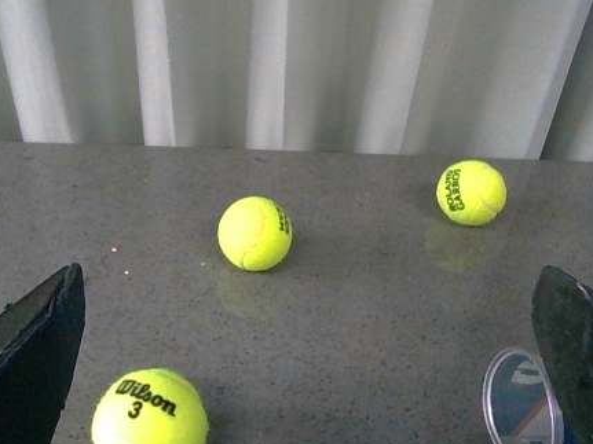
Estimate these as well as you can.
Q1. What left/right and up/down correction puts the spot @ (150, 429) dead ahead of the jaws in meters?
A1. Left: 0.067 m / down: 0.212 m

Q2. What is the forward (approach-axis) distance from the jaw tips to the spot @ (150, 429) in meters?
A2. ~0.118 m

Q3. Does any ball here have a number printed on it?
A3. Yes, a 3.

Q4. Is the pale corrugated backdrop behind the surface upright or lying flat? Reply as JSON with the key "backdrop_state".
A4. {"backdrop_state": "upright"}

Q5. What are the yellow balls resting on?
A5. They are resting on a dark grey speckled surface.

